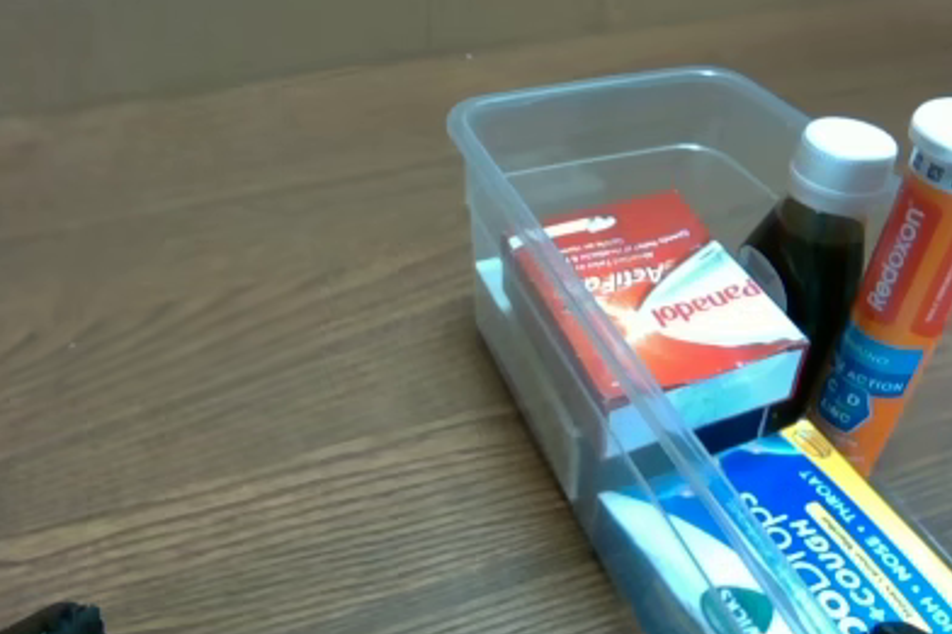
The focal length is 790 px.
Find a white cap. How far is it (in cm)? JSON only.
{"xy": [846, 154], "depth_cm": 24.5}
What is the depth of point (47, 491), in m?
0.292
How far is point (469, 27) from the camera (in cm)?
60.2
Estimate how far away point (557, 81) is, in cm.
56.6
